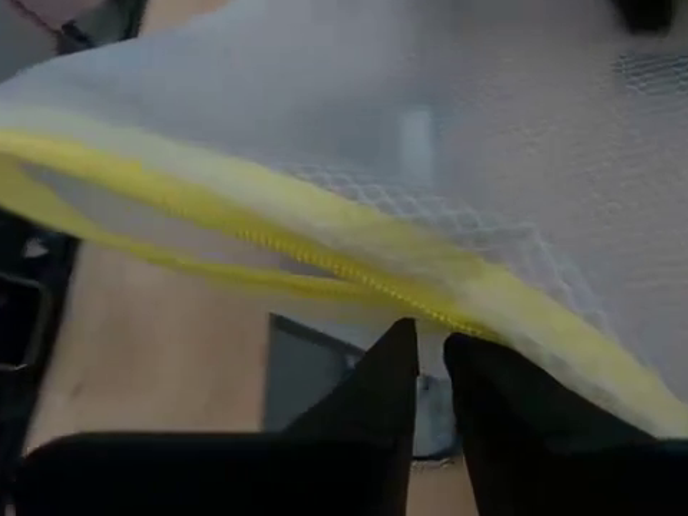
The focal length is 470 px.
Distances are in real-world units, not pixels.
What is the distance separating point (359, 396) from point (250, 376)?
12.8 centimetres

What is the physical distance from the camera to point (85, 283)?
10.18 inches

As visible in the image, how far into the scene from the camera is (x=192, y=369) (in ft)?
0.663

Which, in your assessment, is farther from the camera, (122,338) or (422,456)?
(122,338)

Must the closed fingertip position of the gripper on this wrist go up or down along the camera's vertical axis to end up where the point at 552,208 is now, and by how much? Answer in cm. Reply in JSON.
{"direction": "up", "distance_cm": 3.6}

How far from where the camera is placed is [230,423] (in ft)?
0.599

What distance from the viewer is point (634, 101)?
15.7cm

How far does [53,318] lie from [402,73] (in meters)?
0.218

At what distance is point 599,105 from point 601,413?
0.461 feet

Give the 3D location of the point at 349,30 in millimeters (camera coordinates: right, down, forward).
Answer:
(3, -116, 238)

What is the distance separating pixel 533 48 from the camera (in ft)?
0.607

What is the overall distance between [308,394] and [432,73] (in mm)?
147

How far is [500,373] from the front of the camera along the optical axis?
0.245 ft

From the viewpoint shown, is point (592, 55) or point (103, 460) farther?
point (592, 55)

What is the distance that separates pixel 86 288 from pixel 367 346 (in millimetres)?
170

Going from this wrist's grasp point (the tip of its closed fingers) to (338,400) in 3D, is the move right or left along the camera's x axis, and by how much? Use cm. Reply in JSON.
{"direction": "left", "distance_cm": 2.1}

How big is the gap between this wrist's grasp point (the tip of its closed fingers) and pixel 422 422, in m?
0.051

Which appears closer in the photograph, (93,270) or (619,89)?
(619,89)

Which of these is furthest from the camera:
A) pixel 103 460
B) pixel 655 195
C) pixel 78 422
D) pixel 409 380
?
pixel 78 422

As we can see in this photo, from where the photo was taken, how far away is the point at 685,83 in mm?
151

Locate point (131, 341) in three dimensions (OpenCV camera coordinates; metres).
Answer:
(-0.098, 0.039, 0.225)

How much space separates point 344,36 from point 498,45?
82 millimetres

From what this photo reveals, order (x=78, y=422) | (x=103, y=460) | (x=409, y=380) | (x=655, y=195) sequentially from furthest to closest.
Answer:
(x=78, y=422), (x=655, y=195), (x=409, y=380), (x=103, y=460)

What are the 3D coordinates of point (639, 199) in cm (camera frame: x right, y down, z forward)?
(9.7, -1.9, 14.4)

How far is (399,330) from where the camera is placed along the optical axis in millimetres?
97

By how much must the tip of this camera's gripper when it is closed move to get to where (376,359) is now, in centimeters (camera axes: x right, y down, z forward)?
(-1.5, -0.1, -2.5)

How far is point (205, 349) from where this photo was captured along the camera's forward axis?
20.3 cm
